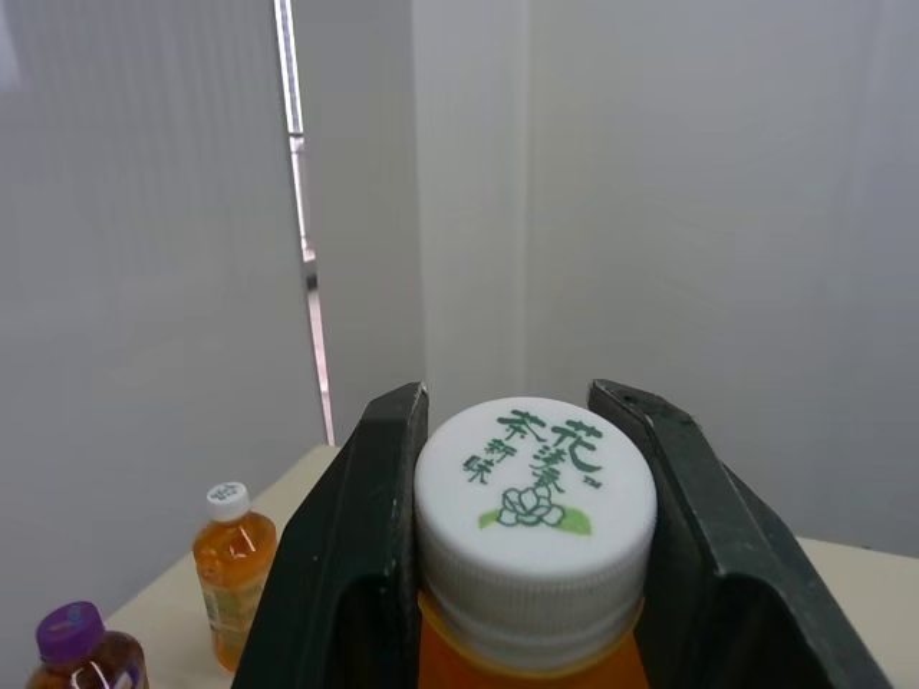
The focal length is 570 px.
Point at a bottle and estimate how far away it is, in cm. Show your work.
Pixel: (537, 498)
Edges: (418, 543), (649, 543)
Size in the image = 649 - 418 = 231 px
True size: about 2.7 cm
Depth = focal length * true size / size in the image = 570 * 2.7 / 231 = 6.7 cm
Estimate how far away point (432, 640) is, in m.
0.07
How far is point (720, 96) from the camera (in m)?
0.75
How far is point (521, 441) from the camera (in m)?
0.08
